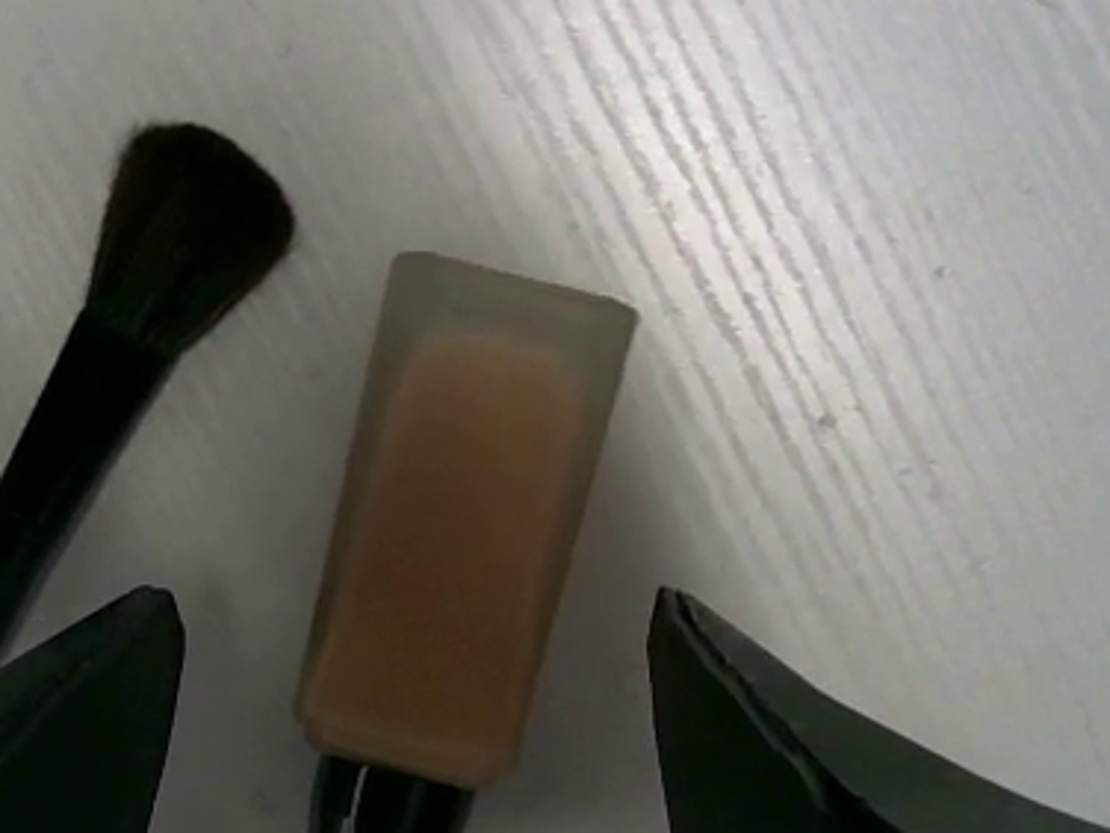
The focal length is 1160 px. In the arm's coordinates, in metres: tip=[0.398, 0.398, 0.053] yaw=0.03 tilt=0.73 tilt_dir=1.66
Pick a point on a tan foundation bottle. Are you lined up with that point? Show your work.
Tan foundation bottle: at (497, 367)
Going straight down, the gripper lands at: (413, 615)
Error right in the image ≈ 0.011 m
Error up in the image ≈ 0.032 m
Image right, in the arm's axes = (cos(yaw), sin(yaw)) = (cos(0.03), sin(0.03)) = (1.000, 0.030)
Image up, in the arm's axes = (-sin(yaw), cos(yaw)) = (-0.030, 1.000)
Move = error right · image right + error up · image up = 0.011 · (1.000, 0.030) + 0.032 · (-0.030, 1.000) = (0.010, 0.032) m
Target = tip + move = (0.398, 0.398) + (0.010, 0.032) = (0.408, 0.430) m
Distance to move = √(0.010² + 0.032²) = 0.034 m
Lined up (within 0.02 m)? 0.034 ≥ 0.02, so no
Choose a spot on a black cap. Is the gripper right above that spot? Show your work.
Black cap: at (385, 825)
Going straight down, the gripper lands at: (413, 615)
Error right in the image ≈ -0.005 m
Error up in the image ≈ -0.035 m
Image right, in the arm's axes = (cos(yaw), sin(yaw)) = (cos(0.03), sin(0.03)) = (1.000, 0.030)
Image up, in the arm's axes = (-sin(yaw), cos(yaw)) = (-0.030, 1.000)
Move = error right · image right + error up · image up = -0.005 · (1.000, 0.030) + (-0.035) · (-0.030, 1.000) = (-0.004, -0.035) m
Target = tip + move = (0.398, 0.398) + (-0.004, -0.035) = (0.394, 0.363) m
Distance to move = √((-0.004)² + (-0.035)²) = 0.035 m
Lined up (within 0.02 m)? 0.035 ≥ 0.02, so no
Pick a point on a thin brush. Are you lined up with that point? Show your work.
Thin brush: at (196, 231)
Going straight down, the gripper lands at: (413, 615)
Error right in the image ≈ -0.033 m
Error up in the image ≈ 0.049 m
Image right, in the arm's axes = (cos(yaw), sin(yaw)) = (cos(0.03), sin(0.03)) = (1.000, 0.030)
Image up, in the arm's axes = (-sin(yaw), cos(yaw)) = (-0.030, 1.000)
Move = error right · image right + error up · image up = -0.033 · (1.000, 0.030) + 0.049 · (-0.030, 1.000) = (-0.034, 0.048) m
Target = tip + move = (0.398, 0.398) + (-0.034, 0.048) = (0.364, 0.446) m
Distance to move = √((-0.034)² + 0.048²) = 0.059 m
Lined up (within 0.02 m)? 0.059 ≥ 0.02, so no
